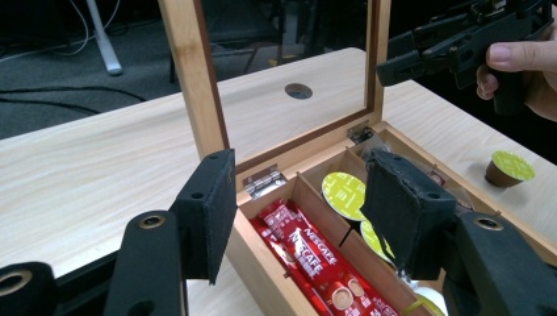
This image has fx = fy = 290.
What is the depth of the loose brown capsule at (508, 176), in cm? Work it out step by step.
Real span: about 4.8 cm
Endpoints: (504, 188), (516, 156)
Span in the image = sqrt((516 - 504)^2 + (188 - 156)^2) = 34 px
Distance = focal length * real span / span in the image = 290 * 4.8 / 34 = 40.9 cm
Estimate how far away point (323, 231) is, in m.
0.266
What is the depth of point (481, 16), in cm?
24.9
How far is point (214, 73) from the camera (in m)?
0.204
